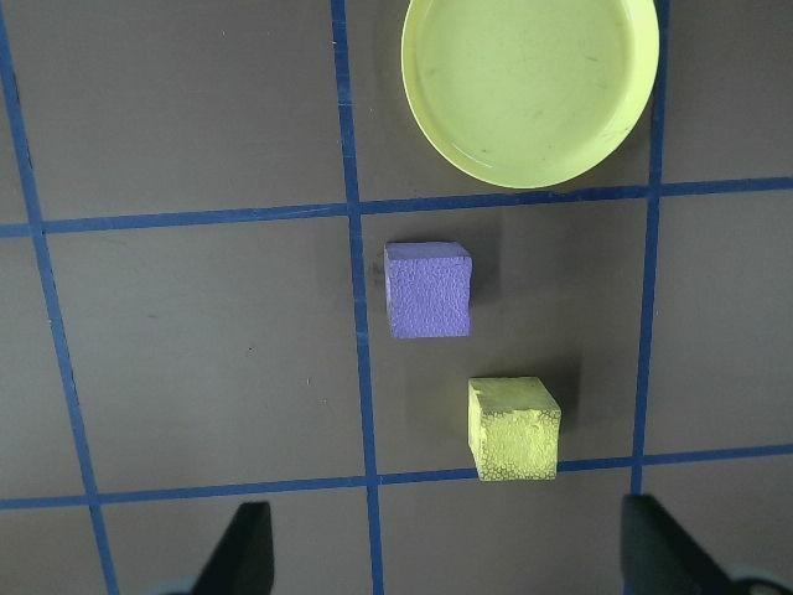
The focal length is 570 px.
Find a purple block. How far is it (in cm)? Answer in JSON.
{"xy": [428, 275], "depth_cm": 39.9}
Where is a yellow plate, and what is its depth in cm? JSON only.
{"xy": [527, 89], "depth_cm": 42.8}
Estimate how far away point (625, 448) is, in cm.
51.0
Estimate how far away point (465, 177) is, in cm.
44.4
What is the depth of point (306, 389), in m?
0.484
